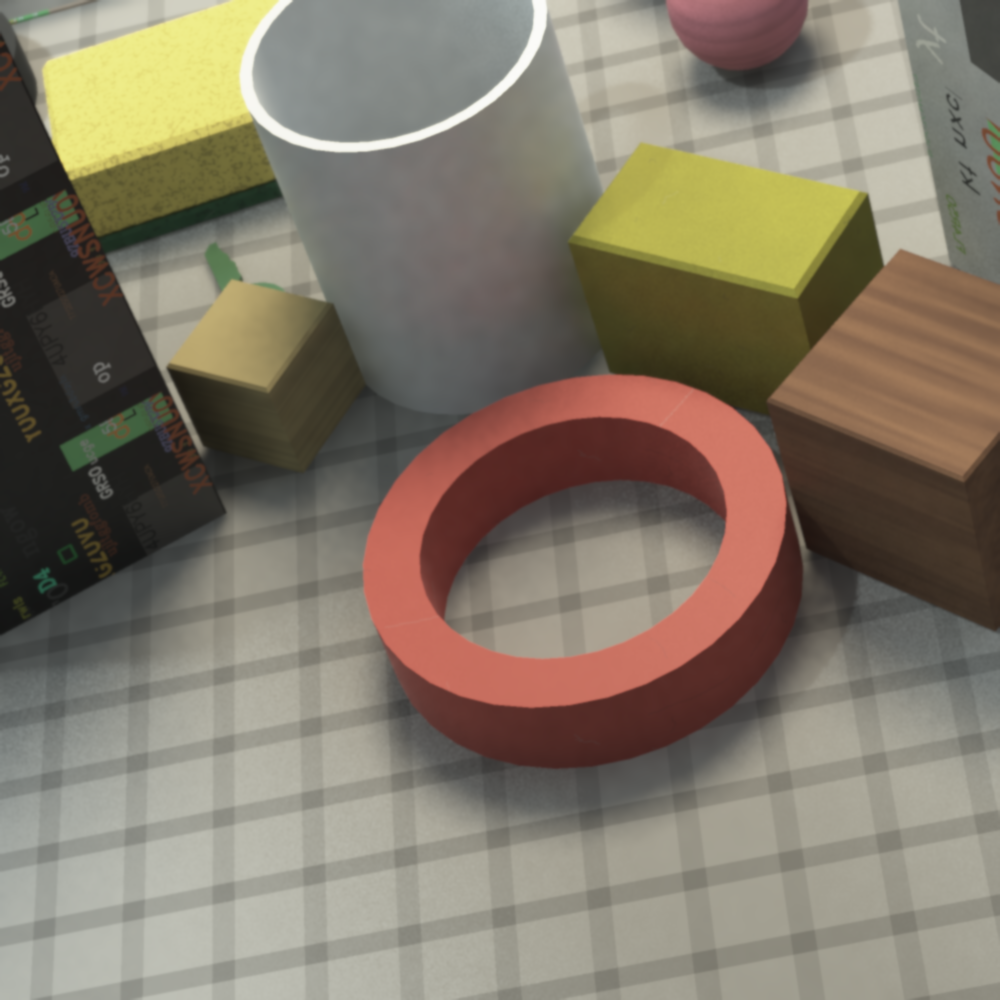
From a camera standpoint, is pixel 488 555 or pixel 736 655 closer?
pixel 736 655

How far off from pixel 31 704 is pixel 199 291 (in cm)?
14.6

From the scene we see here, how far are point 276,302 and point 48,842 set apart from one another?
0.156 m

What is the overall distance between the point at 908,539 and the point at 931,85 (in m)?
0.116

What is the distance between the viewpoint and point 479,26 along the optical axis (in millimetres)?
825

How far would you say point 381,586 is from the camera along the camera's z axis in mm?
762

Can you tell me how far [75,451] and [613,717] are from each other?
0.159m

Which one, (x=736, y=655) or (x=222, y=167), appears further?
(x=222, y=167)

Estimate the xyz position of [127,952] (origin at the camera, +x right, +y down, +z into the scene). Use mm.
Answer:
(-87, 106, 739)

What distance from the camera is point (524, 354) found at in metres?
0.816

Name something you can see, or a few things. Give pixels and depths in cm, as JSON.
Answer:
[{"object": "cube", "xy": [267, 375], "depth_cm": 80.8}, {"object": "sponge", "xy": [161, 125], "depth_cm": 88.8}]

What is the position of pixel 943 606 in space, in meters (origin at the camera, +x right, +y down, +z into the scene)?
(0.105, 0.025, 0.744)

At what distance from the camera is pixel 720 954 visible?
0.698 m

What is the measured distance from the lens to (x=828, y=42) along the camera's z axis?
0.891 meters

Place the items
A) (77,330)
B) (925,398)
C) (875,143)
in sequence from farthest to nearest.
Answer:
(875,143) → (77,330) → (925,398)

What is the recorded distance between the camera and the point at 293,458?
32.45 inches

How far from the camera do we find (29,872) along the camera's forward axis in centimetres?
76.2

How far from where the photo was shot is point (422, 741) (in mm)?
759
